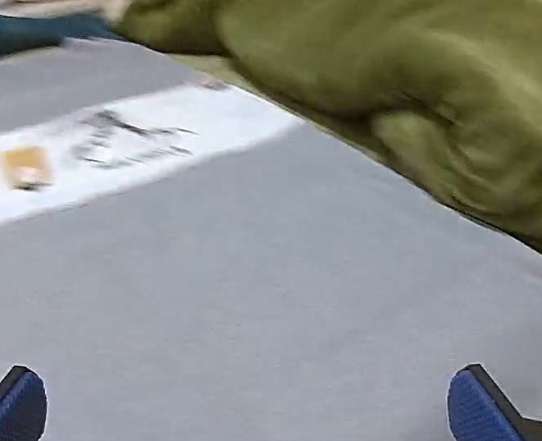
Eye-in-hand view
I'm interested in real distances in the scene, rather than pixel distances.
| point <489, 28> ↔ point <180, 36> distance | 31.4 in |
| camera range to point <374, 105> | 25.3 in |
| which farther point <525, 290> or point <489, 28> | Point <489, 28> |
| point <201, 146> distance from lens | 27.0 in |
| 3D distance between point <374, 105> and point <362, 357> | 15.2 in |
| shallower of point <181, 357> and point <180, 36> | Point <181, 357> |
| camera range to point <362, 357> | 14.0 in |
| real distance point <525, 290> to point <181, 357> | 11.6 in |
